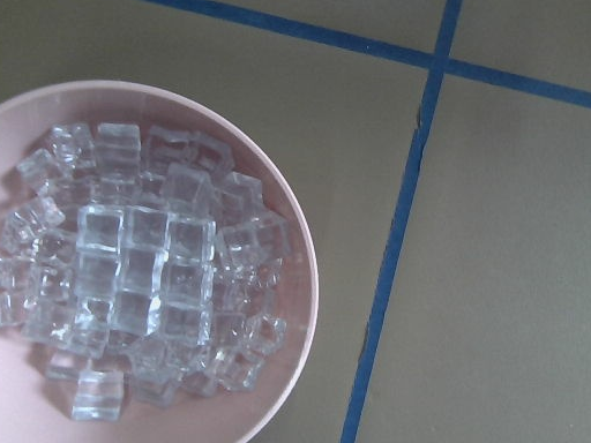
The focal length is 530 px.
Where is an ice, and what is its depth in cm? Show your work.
Pixel: (101, 391)
Edges: (75, 394), (123, 396)
Span in the image = sqrt((123 - 75)^2 + (396 - 394)^2) = 48 px
Physical span: about 2.6 cm
Depth = focal length * physical span / span in the image = 530 * 2.6 / 48 = 28.7 cm
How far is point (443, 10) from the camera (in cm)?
34.7
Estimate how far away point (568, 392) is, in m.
0.372
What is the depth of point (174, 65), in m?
0.342
